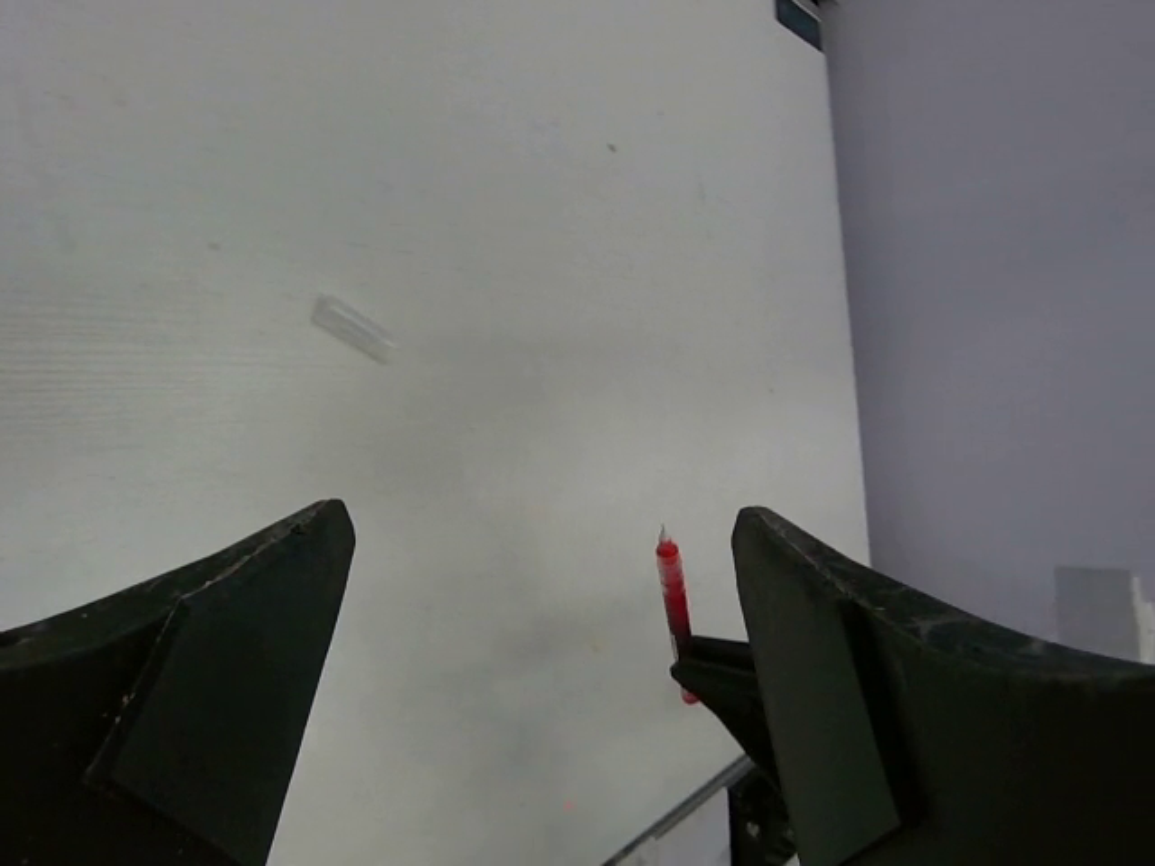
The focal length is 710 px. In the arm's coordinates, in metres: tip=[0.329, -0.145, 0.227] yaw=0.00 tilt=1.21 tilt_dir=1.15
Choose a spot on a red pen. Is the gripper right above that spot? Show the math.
Red pen: pixel (675, 612)
Going straight down, the gripper lands at: (185, 526)
Offset right in the image ~ 0.153 m
Offset up in the image ~ -0.036 m
Image right, in the arm's axes = (cos(yaw), sin(yaw)) = (cos(0.00), sin(0.00)) = (1.000, 0.000)
Image up, in the arm's axes = (-sin(yaw), cos(yaw)) = (0.000, 1.000)
Move = offset right * image right + offset up * image up = 0.153 * (1.000, 0.000) + (-0.036) * (0.000, 1.000) = (0.153, -0.036) m
Target = tip + move = (0.329, -0.145) + (0.153, -0.036) = (0.482, -0.181) m
Distance to move = sqrt(0.153**2 + (-0.036)**2) = 0.157 m
Lined up (within 0.02 m)? 0.157 >= 0.02, so no
